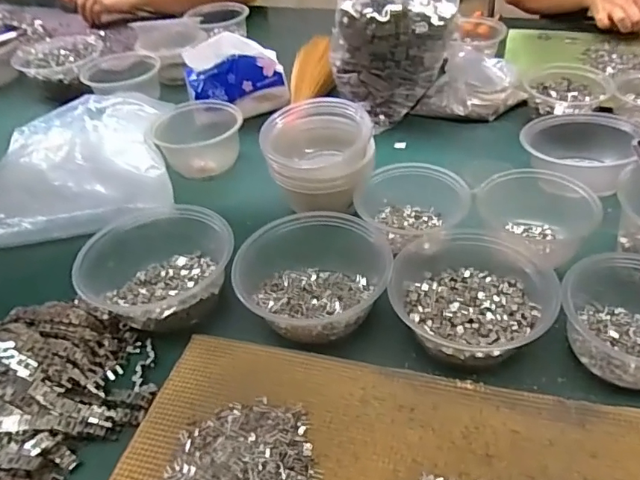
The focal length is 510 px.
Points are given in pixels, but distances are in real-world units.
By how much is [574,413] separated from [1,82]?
1.006 m

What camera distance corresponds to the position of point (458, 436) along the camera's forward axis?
1.208ft

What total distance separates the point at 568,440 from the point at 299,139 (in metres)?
0.391

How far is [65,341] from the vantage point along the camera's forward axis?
42.3 centimetres

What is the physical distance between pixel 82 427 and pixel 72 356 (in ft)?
0.187

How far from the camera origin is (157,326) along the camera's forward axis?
465mm

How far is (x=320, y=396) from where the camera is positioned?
1.321ft

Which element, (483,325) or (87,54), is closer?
(483,325)

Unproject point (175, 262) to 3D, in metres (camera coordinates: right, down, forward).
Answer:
(-0.145, 0.023, 0.526)

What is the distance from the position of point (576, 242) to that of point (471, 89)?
31.6 centimetres

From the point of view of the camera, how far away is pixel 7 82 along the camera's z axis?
3.059ft

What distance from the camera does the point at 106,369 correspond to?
43.8cm

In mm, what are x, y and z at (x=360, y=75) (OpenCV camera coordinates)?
(57, -226, 692)

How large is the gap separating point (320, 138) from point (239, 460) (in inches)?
14.04

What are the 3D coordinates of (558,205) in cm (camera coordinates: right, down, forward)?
(27.1, -3.9, 55.4)

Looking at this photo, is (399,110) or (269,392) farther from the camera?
(399,110)

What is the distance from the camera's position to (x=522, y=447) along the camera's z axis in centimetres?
35.6

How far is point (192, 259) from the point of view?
527 mm

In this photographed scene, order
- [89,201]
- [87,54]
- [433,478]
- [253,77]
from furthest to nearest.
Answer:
1. [87,54]
2. [253,77]
3. [89,201]
4. [433,478]

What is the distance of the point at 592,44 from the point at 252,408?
809 mm

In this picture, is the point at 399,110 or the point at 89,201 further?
the point at 399,110

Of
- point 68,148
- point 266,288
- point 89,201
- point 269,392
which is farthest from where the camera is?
point 68,148

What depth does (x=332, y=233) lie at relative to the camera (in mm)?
660
